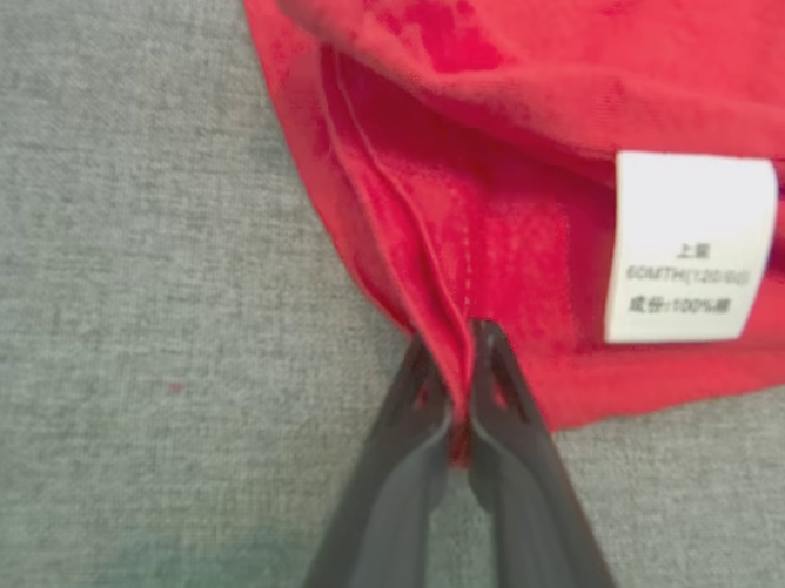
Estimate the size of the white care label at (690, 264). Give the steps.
Physical span ≈ 3.3 cm
Edge pixels: (685, 342), (699, 155)
Apparent span = sqrt((699 - 685)^2 + (342 - 155)^2) = 188 px
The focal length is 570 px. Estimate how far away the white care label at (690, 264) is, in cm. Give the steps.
Depth = focal length * physical span / apparent span = 570 * 3.3 / 188 = 10.0 cm
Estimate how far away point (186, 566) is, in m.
0.083
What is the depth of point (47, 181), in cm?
9.3
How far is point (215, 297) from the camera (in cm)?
9.4
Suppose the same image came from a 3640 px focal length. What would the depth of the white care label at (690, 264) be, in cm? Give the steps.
Depth = focal length * physical span / apparent span = 3640 * 3.3 / 188 = 63.9 cm
